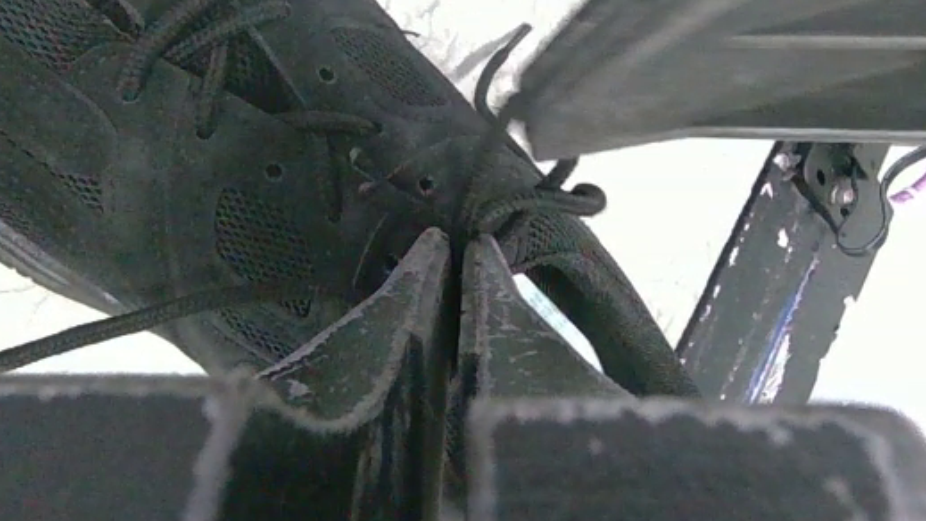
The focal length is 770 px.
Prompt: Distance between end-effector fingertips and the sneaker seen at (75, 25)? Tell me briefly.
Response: Looks like 0.081 m.

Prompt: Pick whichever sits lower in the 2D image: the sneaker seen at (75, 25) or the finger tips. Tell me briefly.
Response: The finger tips are lower in the 2D image.

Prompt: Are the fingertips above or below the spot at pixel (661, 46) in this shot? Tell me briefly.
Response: In the shot, the fingertips are below the spot at pixel (661, 46).

